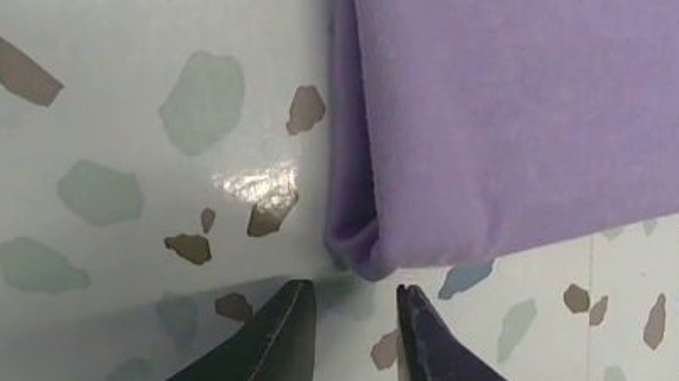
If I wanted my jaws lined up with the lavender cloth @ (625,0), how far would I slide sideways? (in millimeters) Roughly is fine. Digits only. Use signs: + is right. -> 73
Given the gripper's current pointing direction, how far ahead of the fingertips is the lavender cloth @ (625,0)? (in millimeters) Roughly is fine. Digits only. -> 76
